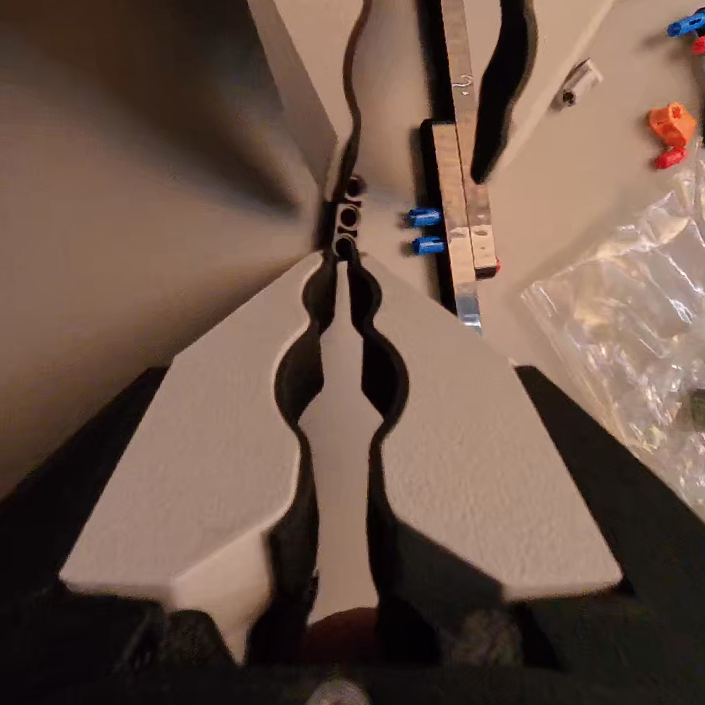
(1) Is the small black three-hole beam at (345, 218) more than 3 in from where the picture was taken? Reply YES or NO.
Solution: YES
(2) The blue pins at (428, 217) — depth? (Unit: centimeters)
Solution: 16.1 cm
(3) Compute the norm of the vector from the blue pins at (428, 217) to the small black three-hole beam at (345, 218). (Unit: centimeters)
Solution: 2.4 cm
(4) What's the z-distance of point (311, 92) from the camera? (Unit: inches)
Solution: 4.5 in
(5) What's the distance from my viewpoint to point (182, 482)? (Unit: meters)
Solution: 0.076 m
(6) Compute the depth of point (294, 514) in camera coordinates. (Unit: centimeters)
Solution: 7.3 cm
